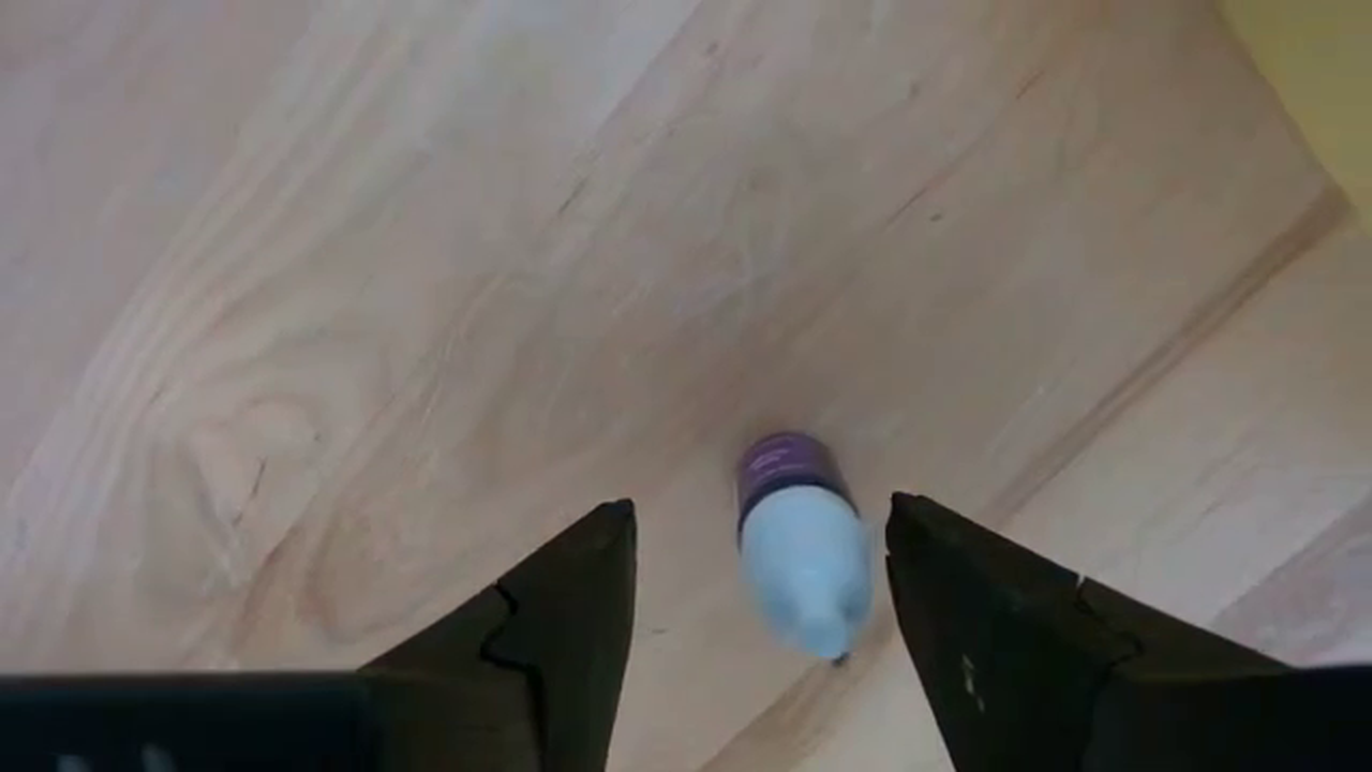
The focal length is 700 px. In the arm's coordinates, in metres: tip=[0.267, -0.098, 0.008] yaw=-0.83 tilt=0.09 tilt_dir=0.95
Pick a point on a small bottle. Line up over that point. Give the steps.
Small bottle: at (802, 532)
Spot straight below the gripper: (755, 514)
Offset right in the image: about 0.005 m
Offset up in the image: about 0.005 m (as if seen from straight overhead; perspective puts the point's pixel below the landing spot)
Image right, in the arm's axes = (cos(yaw), sin(yaw)) = (cos(-0.83), sin(-0.83)) = (0.675, -0.738)
Image up, in the arm's axes = (-sin(yaw), cos(yaw)) = (0.738, 0.675)
Move = offset right * image right + offset up * image up = 0.005 * (0.675, -0.738) + 0.005 * (0.738, 0.675) = (0.007, 0.000) m
New position = tip + move = (0.267, -0.098) + (0.007, 0.000) = (0.274, -0.098) m
Distance to move = sqrt(0.007^2 + 0.000^2) = 0.007 m
Lined up before moving (within 0.02 m)? 0.007 < 0.02, so yes
